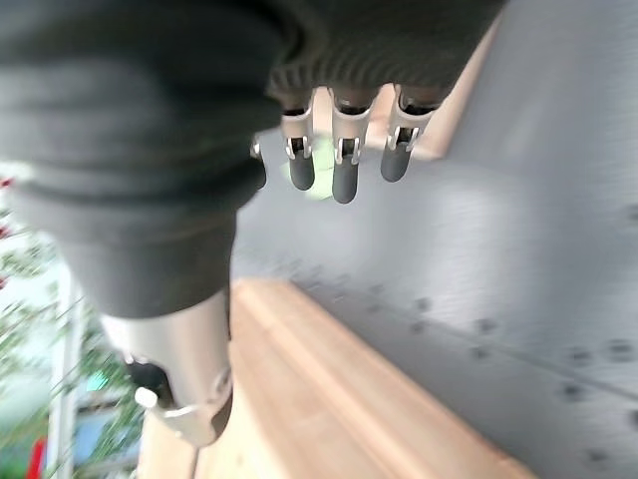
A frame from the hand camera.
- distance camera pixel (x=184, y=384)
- Looks like 2.8 in.
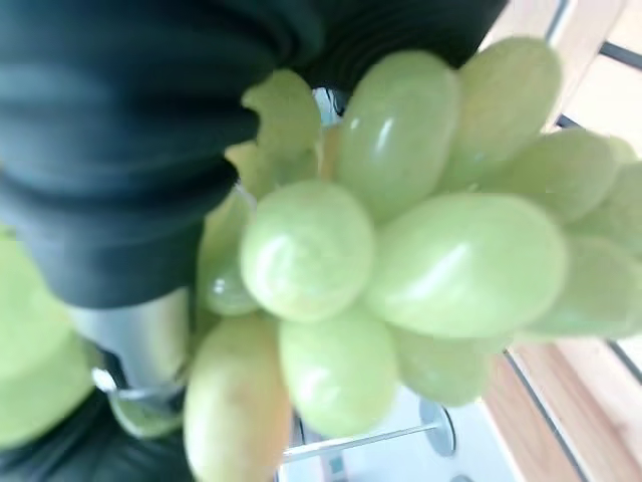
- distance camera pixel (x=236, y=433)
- Looks like 2.6 in.
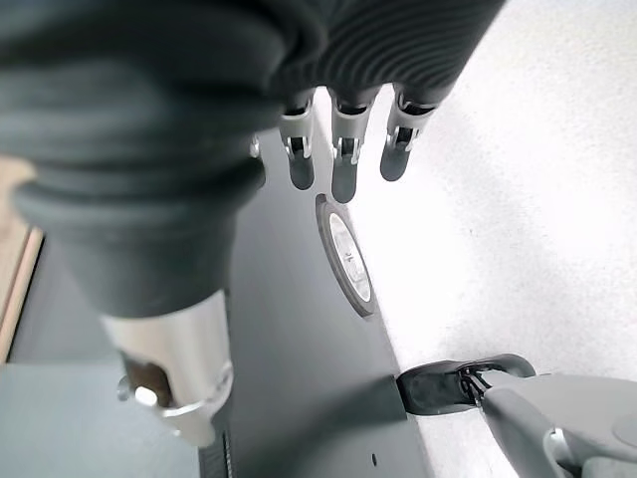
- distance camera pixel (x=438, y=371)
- Looks like 19.5 in.
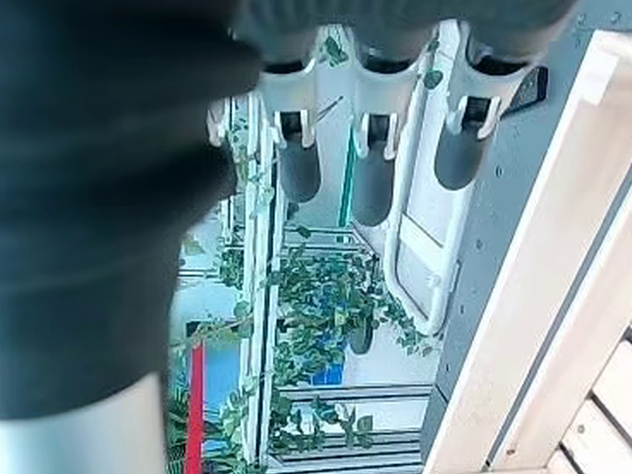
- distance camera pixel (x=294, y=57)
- Looks like 6.0 in.
